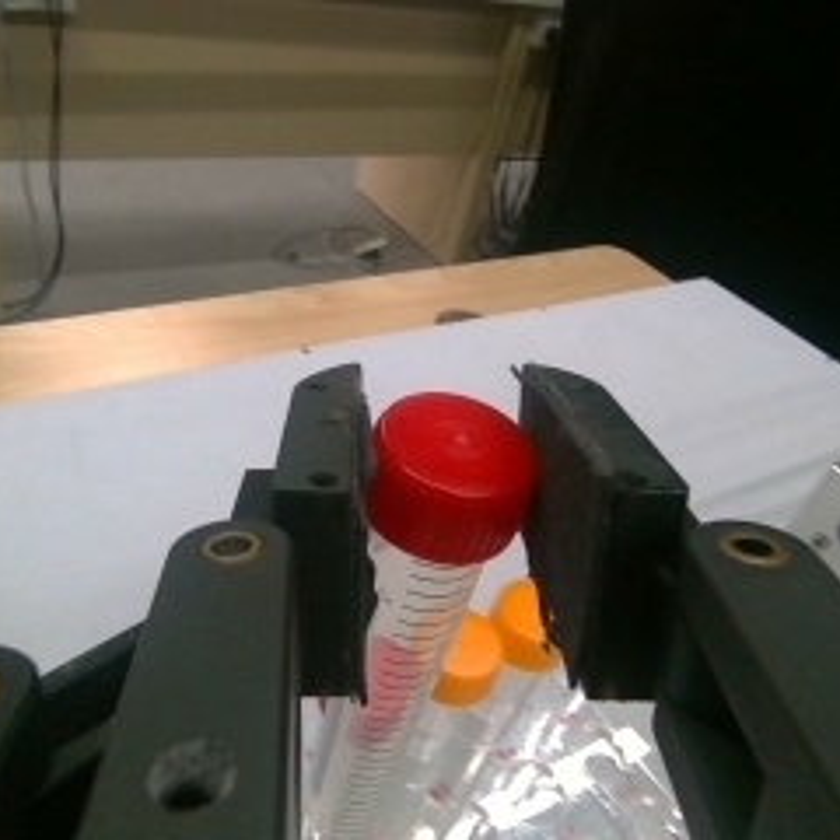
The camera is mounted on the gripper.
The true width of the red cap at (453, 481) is 2 cm.
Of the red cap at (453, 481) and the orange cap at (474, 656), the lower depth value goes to the red cap.
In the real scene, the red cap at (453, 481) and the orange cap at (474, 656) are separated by 9 cm, point to point.
